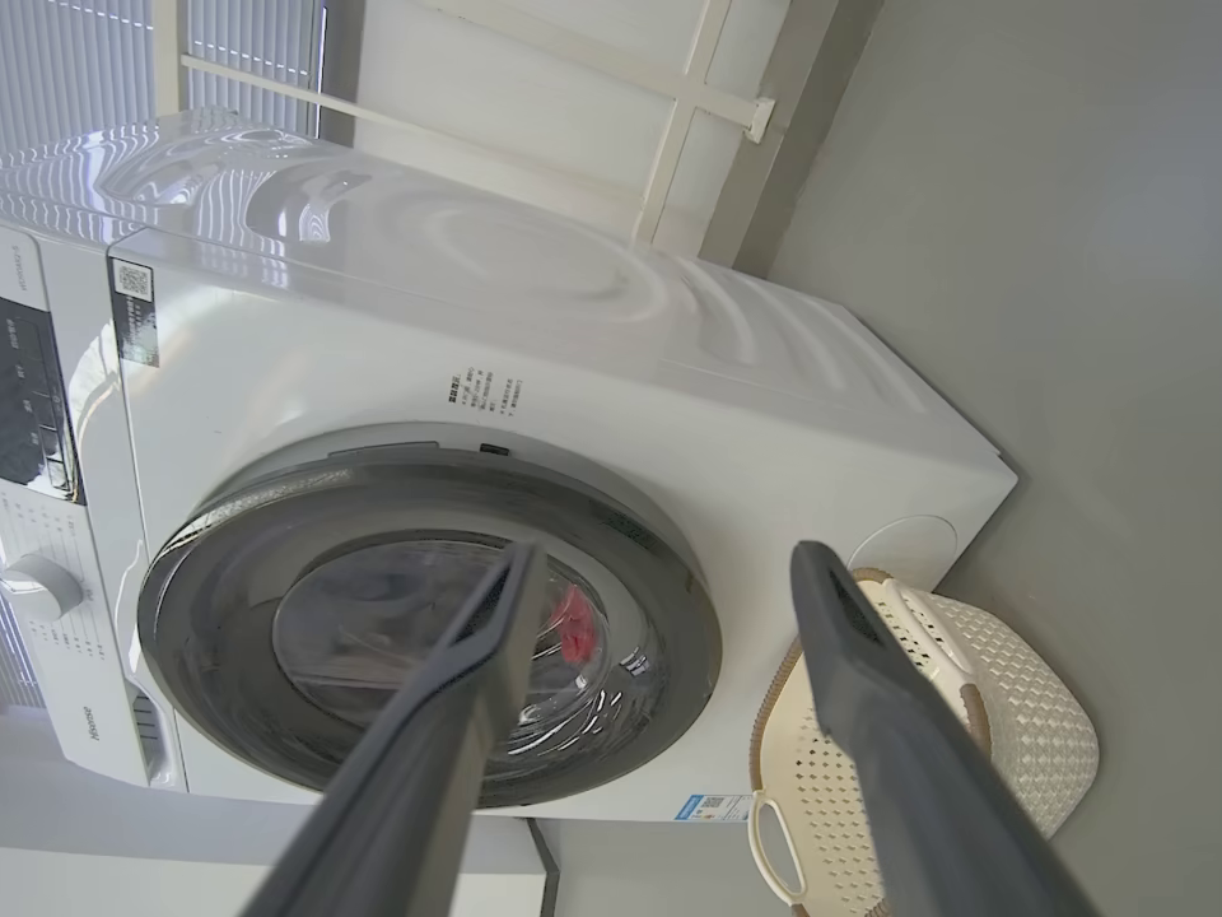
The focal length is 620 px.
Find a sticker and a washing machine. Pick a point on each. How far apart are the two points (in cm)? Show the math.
Sticker: at (488, 392), depth ≈ 43.0 cm
Washing machine: at (318, 373), depth ≈ 40.9 cm
Difference in the image plane ≈ 10.8 cm
Depth difference = 43.0 - 40.9 = 2.1 cm
Straight-line distance = √(difference in the image plane² + depth difference²) = √(10.8² + 2.1²) = 11.0 cm
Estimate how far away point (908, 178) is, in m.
0.81
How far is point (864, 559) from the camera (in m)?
0.55
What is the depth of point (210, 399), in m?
0.41
